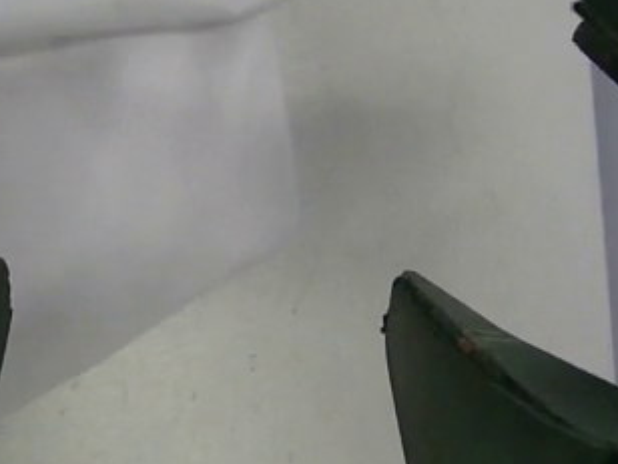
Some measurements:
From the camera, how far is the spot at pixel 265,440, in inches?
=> Somewhere near 14.2 inches.
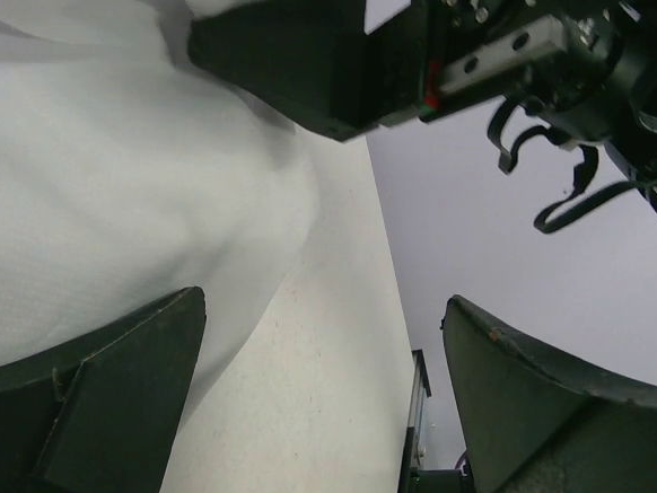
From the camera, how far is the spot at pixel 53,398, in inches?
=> Somewhere near 2.9 inches.
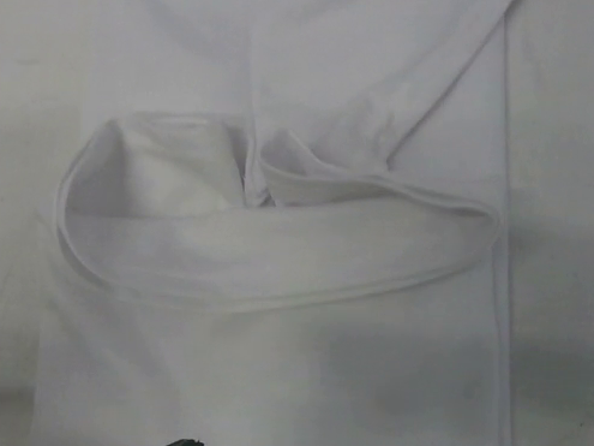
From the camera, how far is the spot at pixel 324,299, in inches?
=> Somewhere near 8.4 inches.
